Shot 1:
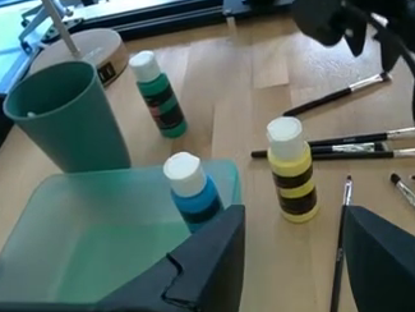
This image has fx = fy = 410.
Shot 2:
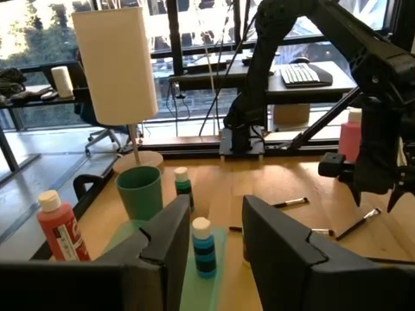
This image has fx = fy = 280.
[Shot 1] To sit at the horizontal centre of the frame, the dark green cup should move right.
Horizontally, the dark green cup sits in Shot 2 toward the left.
